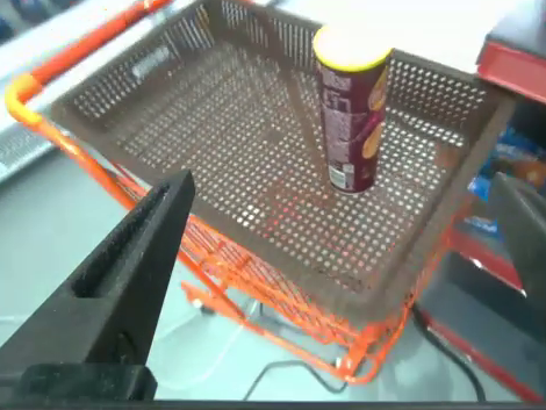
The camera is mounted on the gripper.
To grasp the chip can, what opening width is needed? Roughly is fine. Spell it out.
sixty-four millimetres

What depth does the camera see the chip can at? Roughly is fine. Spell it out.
three hundred sixty millimetres

